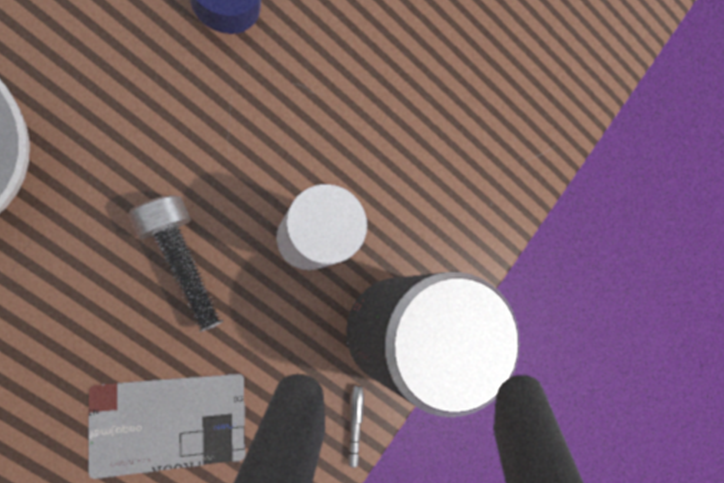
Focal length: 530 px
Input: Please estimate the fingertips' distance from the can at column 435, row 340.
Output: About 15.4 centimetres.
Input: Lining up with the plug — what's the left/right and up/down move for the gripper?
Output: Left 3.7 centimetres, then down 14.7 centimetres.
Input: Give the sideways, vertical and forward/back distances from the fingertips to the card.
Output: Left 15.0 centimetres, then down 13.1 centimetres, then forward 17.9 centimetres.
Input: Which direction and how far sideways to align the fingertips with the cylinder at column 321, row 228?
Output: Left 4.7 centimetres.
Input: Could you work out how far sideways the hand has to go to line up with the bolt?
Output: Left 14.3 centimetres.
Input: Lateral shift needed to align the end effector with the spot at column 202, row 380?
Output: Left 13.0 centimetres.
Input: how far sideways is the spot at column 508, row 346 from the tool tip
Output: Right 5.0 centimetres.
